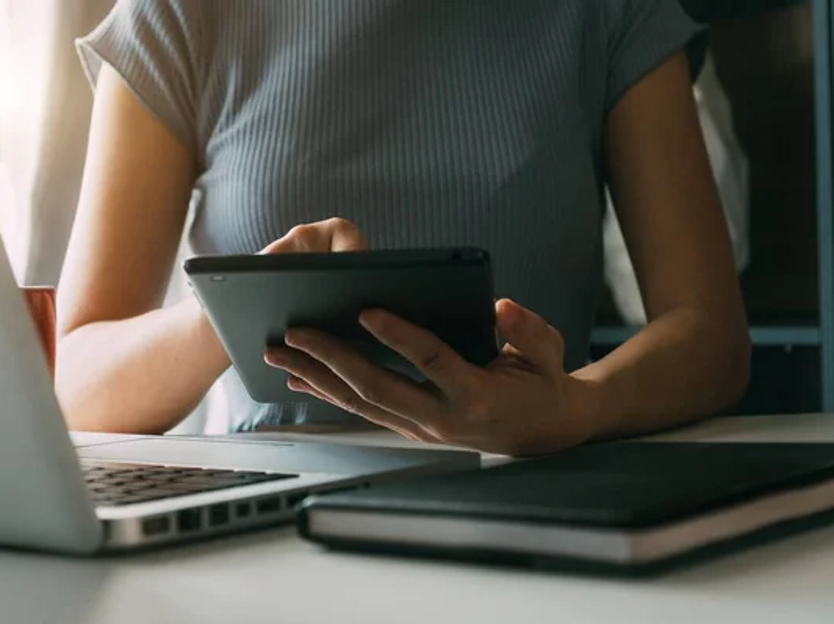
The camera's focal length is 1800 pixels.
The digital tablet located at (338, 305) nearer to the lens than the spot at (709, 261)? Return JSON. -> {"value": true}
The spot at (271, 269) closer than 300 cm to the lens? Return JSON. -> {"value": true}
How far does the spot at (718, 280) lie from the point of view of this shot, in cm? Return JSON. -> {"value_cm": 167.5}
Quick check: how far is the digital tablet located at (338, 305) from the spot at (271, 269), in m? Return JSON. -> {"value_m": 0.065}
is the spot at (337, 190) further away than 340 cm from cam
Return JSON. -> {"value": false}
